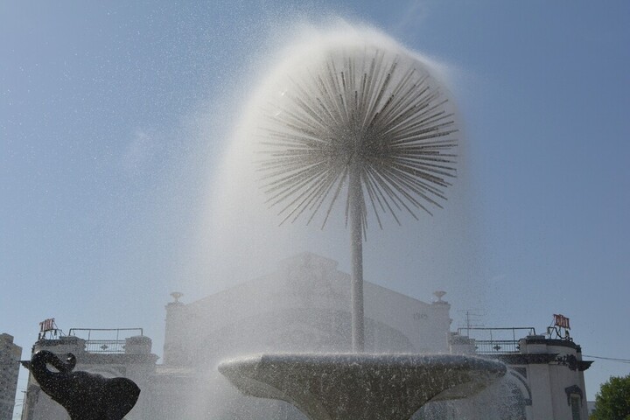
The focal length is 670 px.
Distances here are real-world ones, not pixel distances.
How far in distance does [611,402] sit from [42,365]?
24814 millimetres

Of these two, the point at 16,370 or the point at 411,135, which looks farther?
the point at 16,370

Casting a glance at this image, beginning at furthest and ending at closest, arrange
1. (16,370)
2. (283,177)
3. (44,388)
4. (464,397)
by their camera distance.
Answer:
(16,370) > (283,177) > (464,397) > (44,388)

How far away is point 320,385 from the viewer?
7.51m

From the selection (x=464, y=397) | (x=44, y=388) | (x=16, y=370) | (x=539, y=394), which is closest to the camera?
(x=44, y=388)

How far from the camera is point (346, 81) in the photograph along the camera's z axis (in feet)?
34.0

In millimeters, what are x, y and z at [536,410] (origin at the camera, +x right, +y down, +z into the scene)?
(7791, 7053, 23469)

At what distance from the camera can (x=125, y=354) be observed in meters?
25.1

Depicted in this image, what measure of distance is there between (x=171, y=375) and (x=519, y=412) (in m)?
12.6

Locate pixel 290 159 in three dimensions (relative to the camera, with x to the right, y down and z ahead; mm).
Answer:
(-400, -807, 10719)

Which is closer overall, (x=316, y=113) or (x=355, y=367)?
(x=355, y=367)

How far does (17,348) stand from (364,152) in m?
26.4

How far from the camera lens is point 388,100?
10.0 metres

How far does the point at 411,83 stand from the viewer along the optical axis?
33.9 ft

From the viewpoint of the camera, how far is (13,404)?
3062cm

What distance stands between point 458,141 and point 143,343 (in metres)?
17.7

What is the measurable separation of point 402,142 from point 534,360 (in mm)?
16544

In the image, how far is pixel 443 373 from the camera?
7191 millimetres

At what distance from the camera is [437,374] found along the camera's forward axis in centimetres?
721

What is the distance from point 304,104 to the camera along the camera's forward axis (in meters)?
10.5

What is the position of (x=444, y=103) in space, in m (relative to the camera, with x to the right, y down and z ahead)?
(2.14, -1.75, 11.01)

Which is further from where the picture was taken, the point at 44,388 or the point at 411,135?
the point at 411,135

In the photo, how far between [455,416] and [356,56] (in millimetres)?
15519
